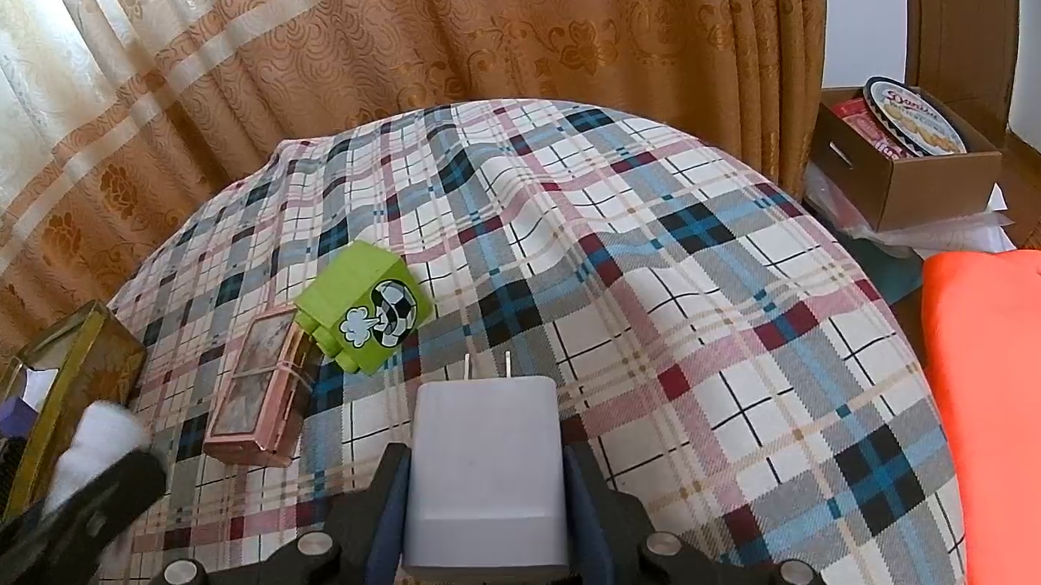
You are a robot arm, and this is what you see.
If the white charger plug gets picked up only if it is not farther from the camera than the green toy block located at (x=367, y=318), does the white charger plug get picked up? Yes.
In a camera coordinate system whose z axis points into the scene, would the green toy block located at (x=367, y=318) sit at a lower z than the white charger plug? No.
